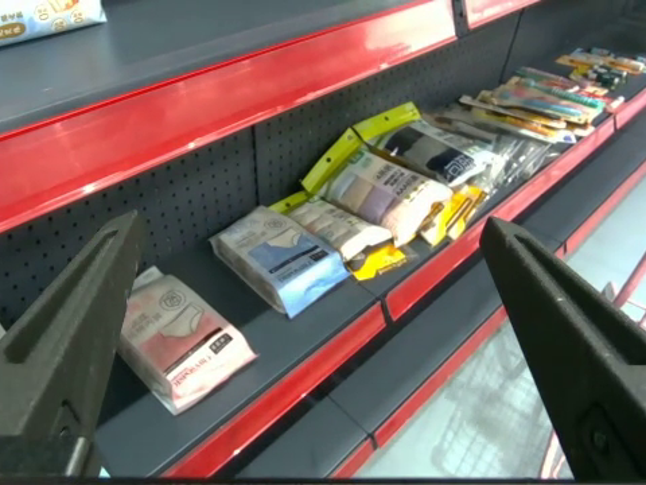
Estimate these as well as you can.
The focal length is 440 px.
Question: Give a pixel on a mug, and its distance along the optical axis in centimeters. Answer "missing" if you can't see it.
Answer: missing

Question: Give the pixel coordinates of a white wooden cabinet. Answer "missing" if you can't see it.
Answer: missing

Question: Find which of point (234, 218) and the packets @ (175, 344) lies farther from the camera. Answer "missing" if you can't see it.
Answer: point (234, 218)

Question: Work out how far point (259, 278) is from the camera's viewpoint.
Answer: 65.8 cm

